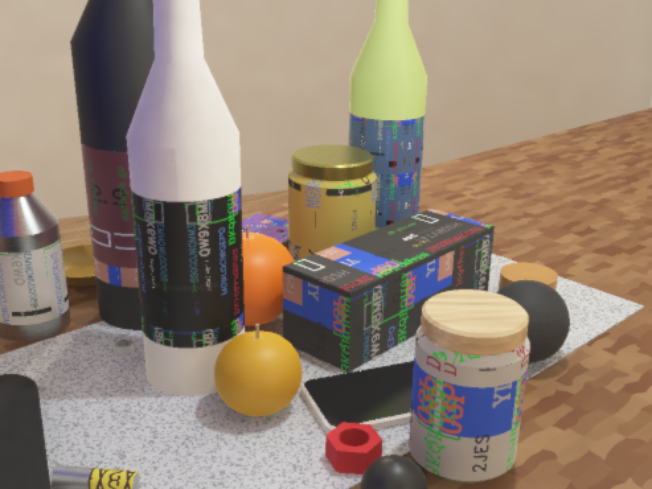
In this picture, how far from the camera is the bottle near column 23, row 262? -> 653 mm
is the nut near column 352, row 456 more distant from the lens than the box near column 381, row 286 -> No
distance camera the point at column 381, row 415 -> 561 mm
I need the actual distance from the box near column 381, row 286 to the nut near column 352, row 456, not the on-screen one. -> 163 mm
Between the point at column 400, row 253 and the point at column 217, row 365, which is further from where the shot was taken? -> The point at column 400, row 253
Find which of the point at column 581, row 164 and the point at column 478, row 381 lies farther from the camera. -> The point at column 581, row 164
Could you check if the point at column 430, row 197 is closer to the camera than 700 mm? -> No
